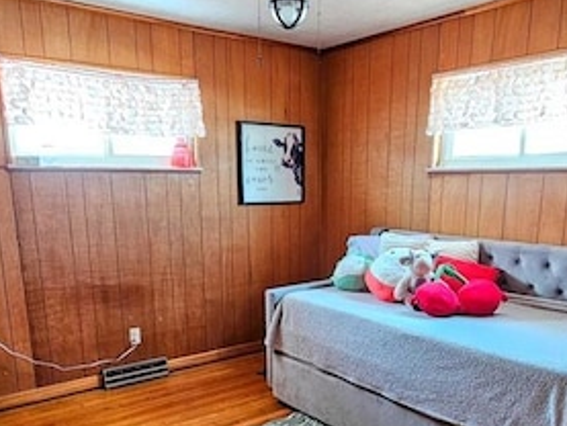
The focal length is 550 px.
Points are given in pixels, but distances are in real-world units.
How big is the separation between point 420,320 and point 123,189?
2.10m

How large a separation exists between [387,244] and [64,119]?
6.90 feet

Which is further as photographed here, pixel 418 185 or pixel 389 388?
pixel 418 185

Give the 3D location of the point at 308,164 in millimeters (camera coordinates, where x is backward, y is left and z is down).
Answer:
(-4553, -213, -342)

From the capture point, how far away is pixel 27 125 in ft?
11.0

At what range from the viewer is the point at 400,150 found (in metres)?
3.96

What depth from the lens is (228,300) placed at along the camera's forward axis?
13.7 feet

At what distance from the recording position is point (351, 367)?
2.68m

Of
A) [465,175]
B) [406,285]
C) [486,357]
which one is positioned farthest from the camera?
[465,175]

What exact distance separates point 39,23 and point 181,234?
1451 millimetres

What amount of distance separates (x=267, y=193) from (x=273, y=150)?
1.06 feet

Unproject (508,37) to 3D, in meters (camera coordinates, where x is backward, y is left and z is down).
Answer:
(-3.28, -1.29, -0.95)

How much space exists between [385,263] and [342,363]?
27.5 inches

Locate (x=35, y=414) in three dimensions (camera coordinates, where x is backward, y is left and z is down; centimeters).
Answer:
(-316, 144, 120)

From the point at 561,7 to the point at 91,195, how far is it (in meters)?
2.86

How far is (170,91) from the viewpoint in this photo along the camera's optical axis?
3.82 m

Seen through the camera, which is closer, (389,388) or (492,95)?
(389,388)

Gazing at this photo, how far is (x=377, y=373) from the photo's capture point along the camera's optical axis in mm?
2530

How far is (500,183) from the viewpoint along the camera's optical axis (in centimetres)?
331

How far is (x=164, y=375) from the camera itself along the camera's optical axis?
3.75 meters

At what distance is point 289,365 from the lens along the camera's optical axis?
3.14 metres

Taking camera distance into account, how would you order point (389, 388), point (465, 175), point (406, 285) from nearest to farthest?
point (389, 388)
point (406, 285)
point (465, 175)

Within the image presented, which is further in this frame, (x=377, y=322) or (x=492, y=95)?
(x=492, y=95)
